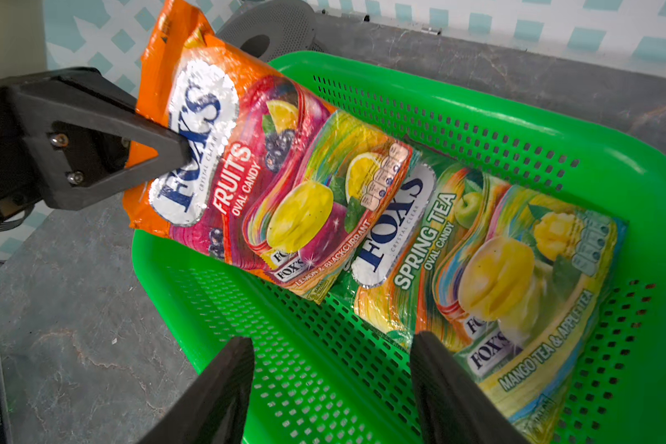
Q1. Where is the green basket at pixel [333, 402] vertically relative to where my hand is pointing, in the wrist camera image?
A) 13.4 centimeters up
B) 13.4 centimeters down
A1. B)

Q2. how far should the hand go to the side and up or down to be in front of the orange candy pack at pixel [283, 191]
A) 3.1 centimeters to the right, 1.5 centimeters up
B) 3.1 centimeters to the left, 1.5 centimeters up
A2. B)

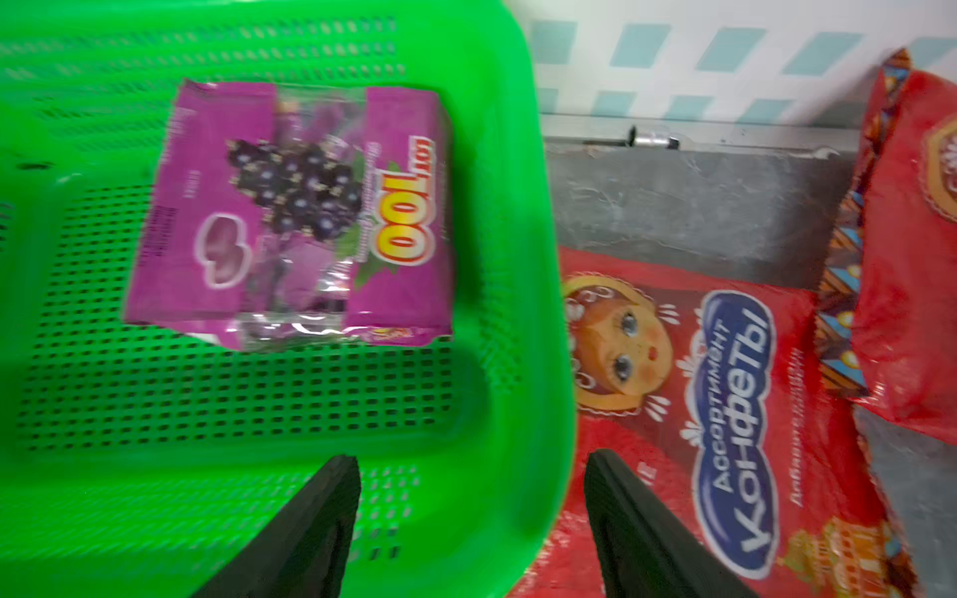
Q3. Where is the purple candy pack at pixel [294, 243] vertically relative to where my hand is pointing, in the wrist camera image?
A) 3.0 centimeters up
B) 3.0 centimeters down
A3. A)

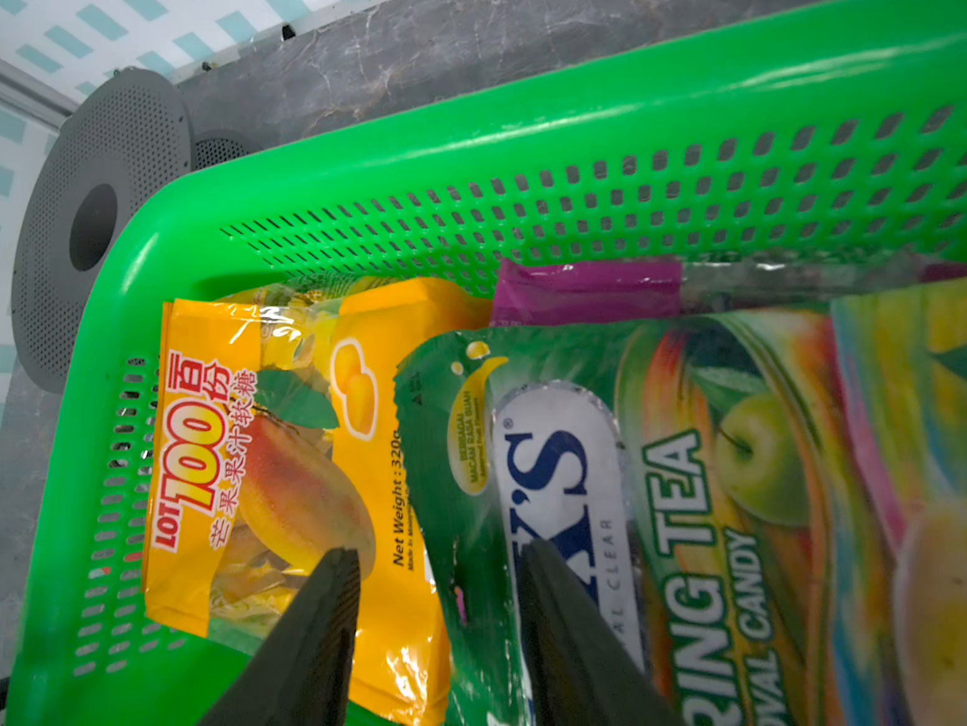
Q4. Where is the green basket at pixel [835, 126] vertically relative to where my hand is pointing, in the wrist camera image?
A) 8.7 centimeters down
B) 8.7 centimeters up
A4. B)

